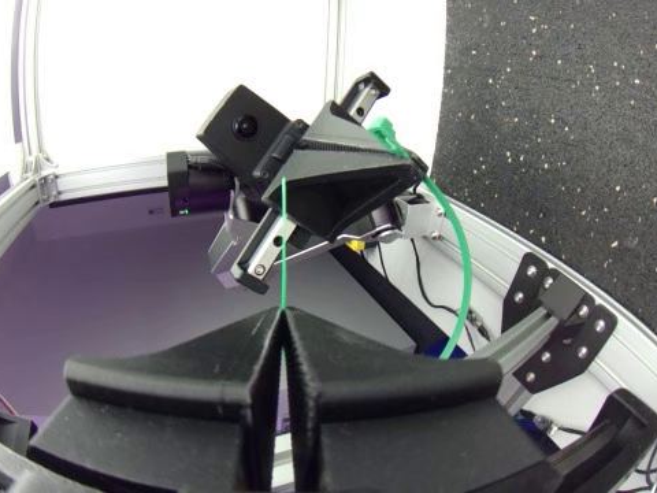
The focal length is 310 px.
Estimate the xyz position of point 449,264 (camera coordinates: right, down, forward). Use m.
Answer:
(0.209, 0.033, 0.508)

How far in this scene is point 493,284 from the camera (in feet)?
1.293

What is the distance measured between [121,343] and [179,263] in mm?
839

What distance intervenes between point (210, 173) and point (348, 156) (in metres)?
0.147

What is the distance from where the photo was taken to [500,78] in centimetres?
33.6

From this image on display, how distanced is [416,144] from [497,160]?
7.17 inches

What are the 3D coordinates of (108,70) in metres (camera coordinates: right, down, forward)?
(-0.472, -0.389, 0.475)

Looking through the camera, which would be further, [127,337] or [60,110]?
[127,337]

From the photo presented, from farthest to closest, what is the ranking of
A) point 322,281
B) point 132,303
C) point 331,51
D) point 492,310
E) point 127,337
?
point 322,281 > point 132,303 > point 127,337 > point 331,51 > point 492,310

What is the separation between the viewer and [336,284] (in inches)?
79.91

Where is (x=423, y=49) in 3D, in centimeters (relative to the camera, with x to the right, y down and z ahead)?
(18.0, -34.0, 45.3)

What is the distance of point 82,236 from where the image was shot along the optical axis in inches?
82.77

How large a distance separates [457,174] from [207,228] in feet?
8.046

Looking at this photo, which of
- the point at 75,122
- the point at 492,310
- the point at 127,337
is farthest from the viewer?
the point at 127,337

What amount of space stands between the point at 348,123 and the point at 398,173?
45mm

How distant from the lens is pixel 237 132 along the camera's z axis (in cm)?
17.8

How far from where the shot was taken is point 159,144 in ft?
2.013

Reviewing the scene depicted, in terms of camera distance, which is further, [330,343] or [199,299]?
[199,299]

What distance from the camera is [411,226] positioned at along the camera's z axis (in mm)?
473

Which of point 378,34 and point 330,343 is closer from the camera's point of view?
point 330,343

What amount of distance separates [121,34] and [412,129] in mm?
656

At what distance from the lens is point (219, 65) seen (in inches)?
23.43

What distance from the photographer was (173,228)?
2496 millimetres
